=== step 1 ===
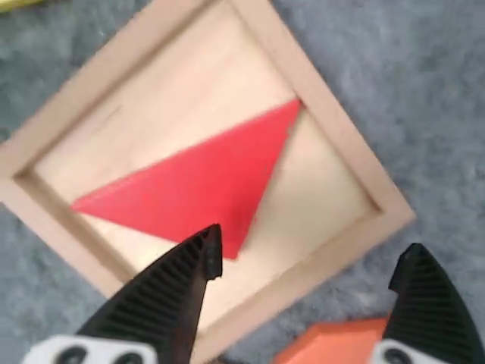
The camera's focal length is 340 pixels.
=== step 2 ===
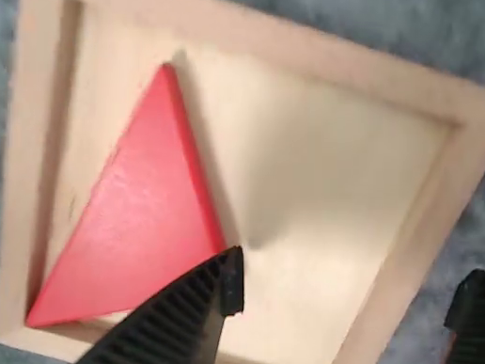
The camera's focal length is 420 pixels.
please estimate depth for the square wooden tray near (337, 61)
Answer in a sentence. Relative to the camera, the square wooden tray near (337, 61) sits at a depth of 4.1 in.
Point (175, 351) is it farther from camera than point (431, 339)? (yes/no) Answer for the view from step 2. No.
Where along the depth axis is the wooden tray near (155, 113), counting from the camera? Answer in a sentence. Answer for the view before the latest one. The wooden tray near (155, 113) sits 5.2 in from the camera.
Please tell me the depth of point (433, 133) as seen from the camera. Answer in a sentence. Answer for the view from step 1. The estimated depth of point (433, 133) from the camera is 5.5 in.
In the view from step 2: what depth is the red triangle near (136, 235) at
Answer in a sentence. As far as I can tell, the red triangle near (136, 235) is 5.2 in from the camera.
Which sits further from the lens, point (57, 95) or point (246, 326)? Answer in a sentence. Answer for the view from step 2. Of point (246, 326) and point (57, 95), the one with the larger depth is point (246, 326).
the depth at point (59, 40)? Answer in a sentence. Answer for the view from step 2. Looking through the camera, point (59, 40) is about 4.4 in away.
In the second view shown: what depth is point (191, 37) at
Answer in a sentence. The scene depth at point (191, 37) is 4.4 in.
